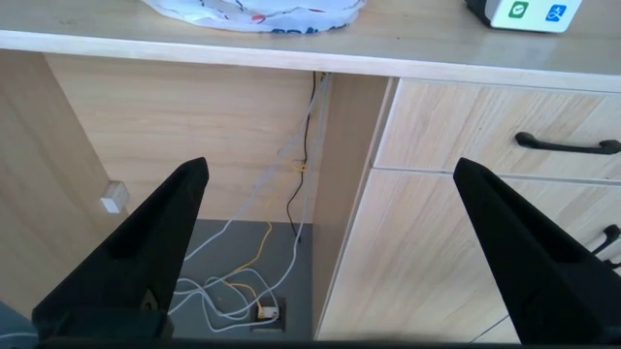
Query: Does the surface at <595, 212> or the surface at <240, 305> sit farther from the camera? Answer in JSON.
Result: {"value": "surface at <240, 305>"}
Query: Does the surface at <566, 218> or the surface at <107, 292> sit farther from the camera? Answer in JSON.
Result: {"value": "surface at <566, 218>"}
Query: need distance the surface at <240, 305> to the surface at <107, 292>
In cm, please. Round it. Answer in JSON.
Result: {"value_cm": 110}
Query: What's the distance from my viewpoint to the surface at <246, 169> (cm)? Round it. Answer in JSON.
Result: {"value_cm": 110}
